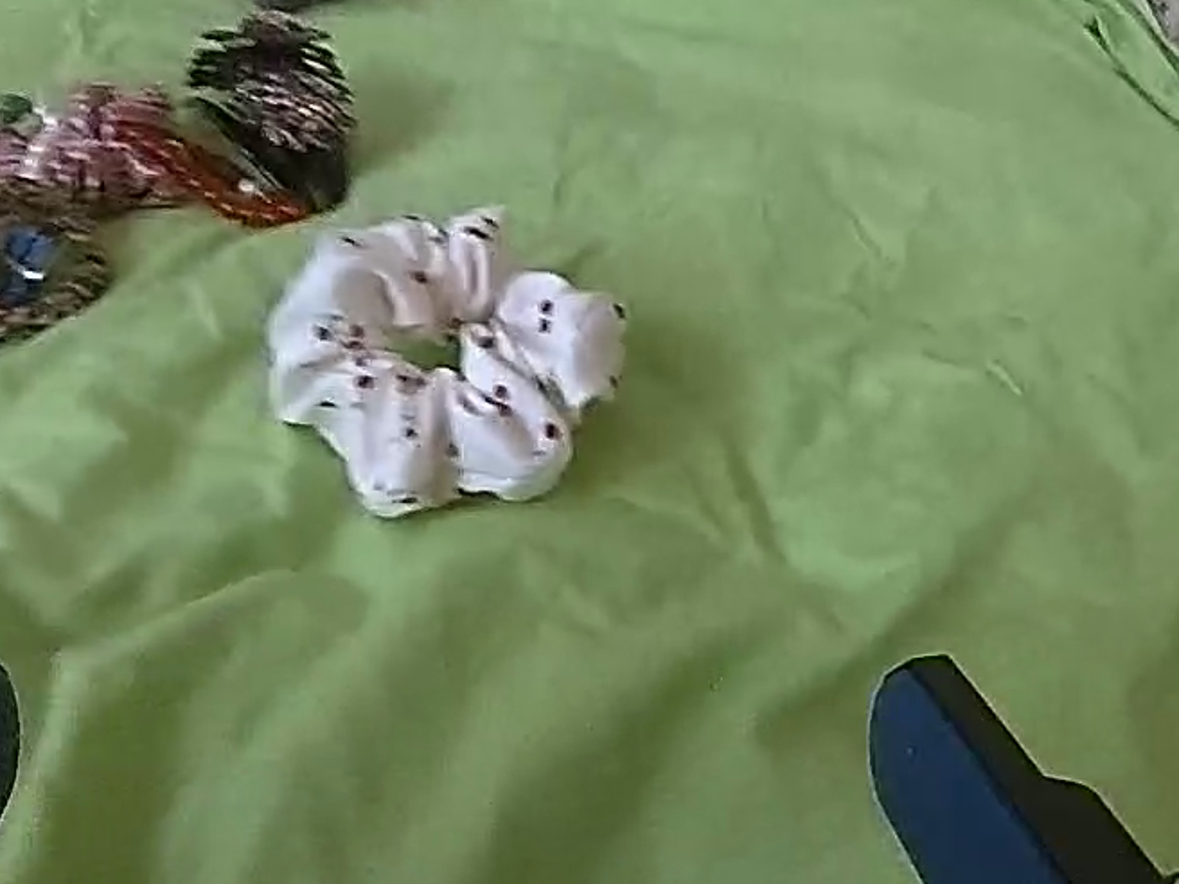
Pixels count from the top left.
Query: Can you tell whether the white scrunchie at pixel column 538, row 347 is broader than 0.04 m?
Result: Yes.
